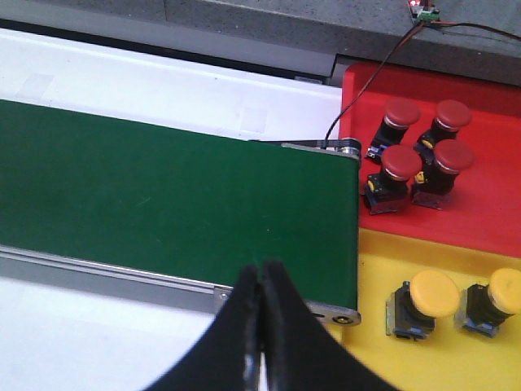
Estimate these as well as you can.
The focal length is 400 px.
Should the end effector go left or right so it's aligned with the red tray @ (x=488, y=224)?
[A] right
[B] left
[A] right
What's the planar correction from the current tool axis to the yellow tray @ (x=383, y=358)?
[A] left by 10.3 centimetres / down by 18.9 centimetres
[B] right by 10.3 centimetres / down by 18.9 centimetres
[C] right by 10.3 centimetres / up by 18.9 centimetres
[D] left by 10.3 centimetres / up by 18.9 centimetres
[B] right by 10.3 centimetres / down by 18.9 centimetres
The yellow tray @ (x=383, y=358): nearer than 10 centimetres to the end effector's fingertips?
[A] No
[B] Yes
[A] No
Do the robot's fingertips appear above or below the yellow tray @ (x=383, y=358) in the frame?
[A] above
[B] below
[A] above
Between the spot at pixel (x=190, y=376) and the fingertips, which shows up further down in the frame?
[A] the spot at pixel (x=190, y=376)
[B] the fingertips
[A] the spot at pixel (x=190, y=376)
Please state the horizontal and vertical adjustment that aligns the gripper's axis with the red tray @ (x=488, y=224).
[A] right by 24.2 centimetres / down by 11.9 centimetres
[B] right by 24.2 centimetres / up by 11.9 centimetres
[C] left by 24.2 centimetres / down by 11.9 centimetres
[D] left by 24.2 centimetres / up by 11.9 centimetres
[A] right by 24.2 centimetres / down by 11.9 centimetres
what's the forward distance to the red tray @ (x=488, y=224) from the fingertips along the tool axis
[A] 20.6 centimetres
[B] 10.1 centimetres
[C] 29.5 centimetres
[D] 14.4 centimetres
[C] 29.5 centimetres
